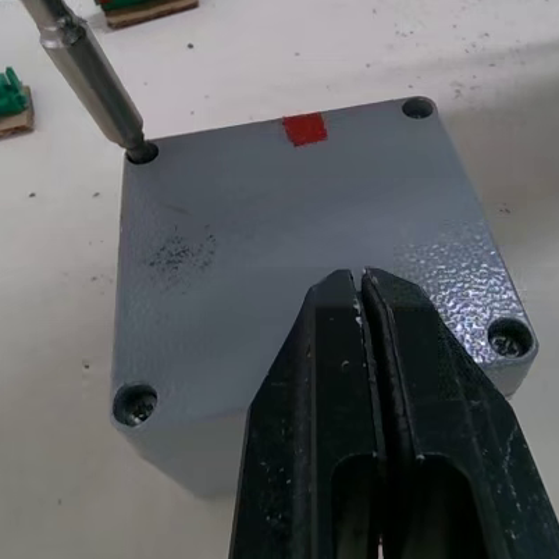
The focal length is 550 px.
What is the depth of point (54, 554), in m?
0.135
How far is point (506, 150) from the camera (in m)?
0.202
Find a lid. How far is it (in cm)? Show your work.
Pixel: (291, 238)
Edge pixels: (118, 278), (493, 242)
Apparent size = √((493 - 118)² + (278 - 242)²) = 377 px
Actual size ≈ 7.7 cm
Distance from the camera = focal length × actual size / apparent size = 550 × 7.7 / 377 = 11.2 cm
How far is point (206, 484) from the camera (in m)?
0.124
